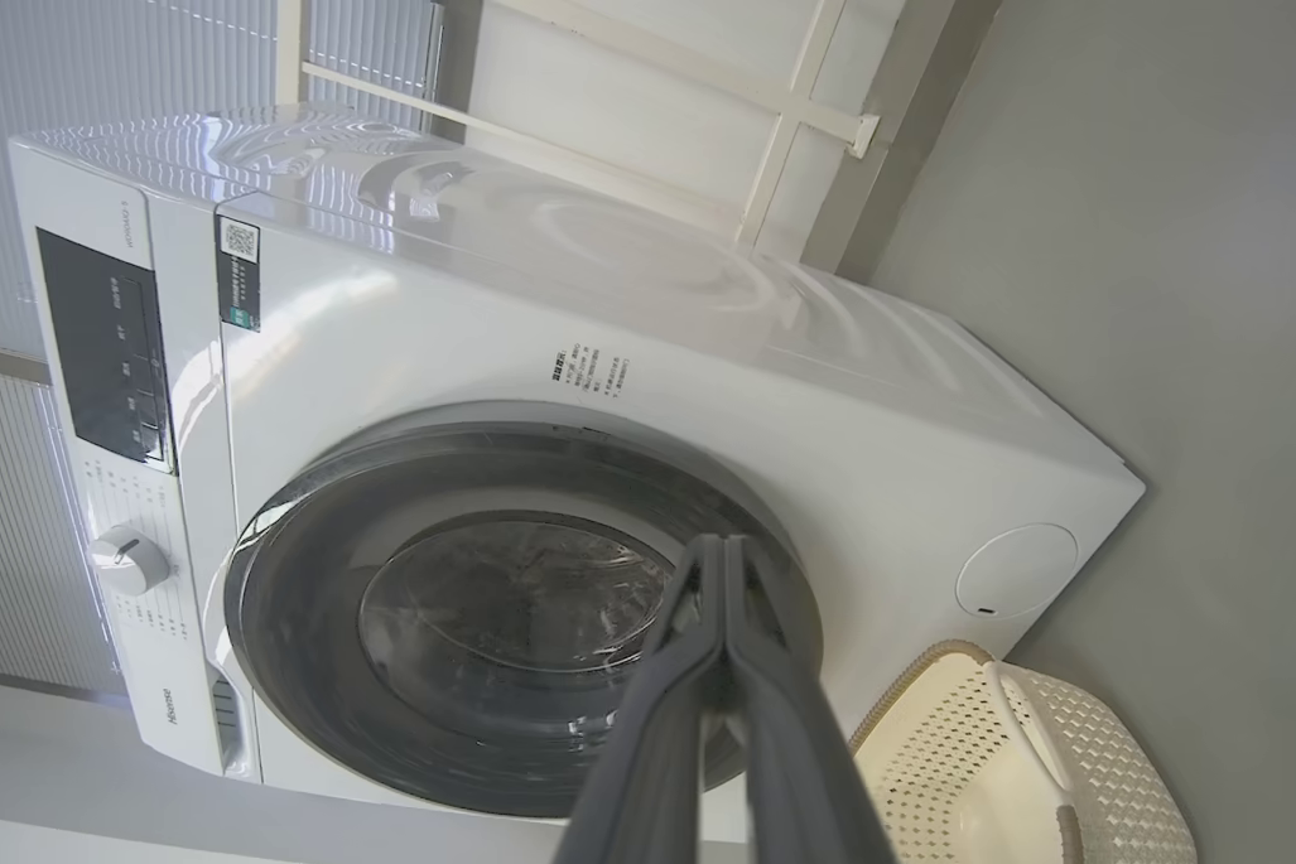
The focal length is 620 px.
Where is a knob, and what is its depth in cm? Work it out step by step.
Position in the image: (128, 561)
Edges: (110, 529), (146, 592)
Size in the image = sqrt((146 - 110)^2 + (592 - 529)^2) = 73 px
Real size: about 5.4 cm
Distance = focal length * real size / size in the image = 620 * 5.4 / 73 = 45.9 cm
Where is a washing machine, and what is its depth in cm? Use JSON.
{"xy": [706, 342], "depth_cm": 40.7}
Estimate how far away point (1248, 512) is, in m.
0.415
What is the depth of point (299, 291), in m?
0.359
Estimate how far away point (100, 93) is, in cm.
93.0
